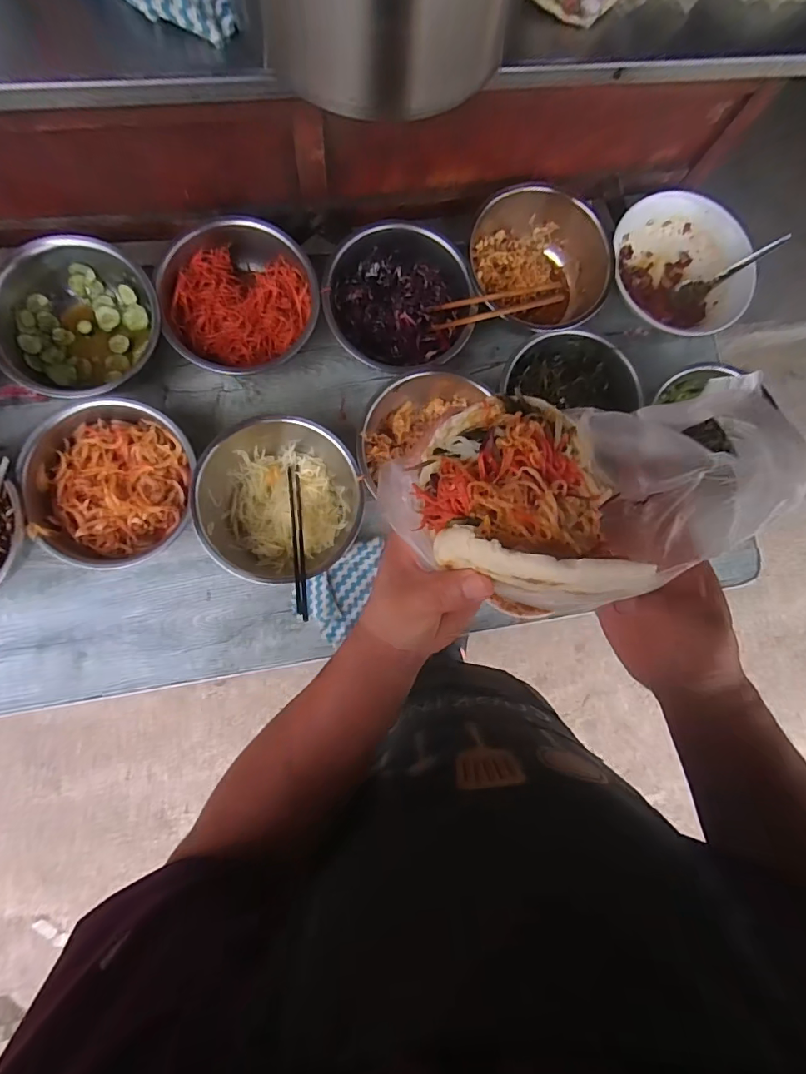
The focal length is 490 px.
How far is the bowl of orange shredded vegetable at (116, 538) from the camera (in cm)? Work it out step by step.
Edges: (16, 471), (193, 471)
Real size ~ 23.0 cm
Size in the image = 193 - 16 = 177 px
Depth = focal length * real size / size in the image = 490 * 23.0 / 177 = 63.7 cm
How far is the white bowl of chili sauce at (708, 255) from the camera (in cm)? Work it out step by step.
Edges: (684, 190), (684, 337)
Real size ~ 22.8 cm
Size in the image = 337 - 190 = 147 px
Depth = focal length * real size / size in the image = 490 * 22.8 / 147 = 76.0 cm
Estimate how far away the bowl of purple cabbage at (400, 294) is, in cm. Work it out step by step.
Edges: (321, 292), (472, 292)
Real size ~ 21.3 cm
Size in the image = 472 - 321 = 151 px
Depth = focal length * real size / size in the image = 490 * 21.3 / 151 = 69.1 cm
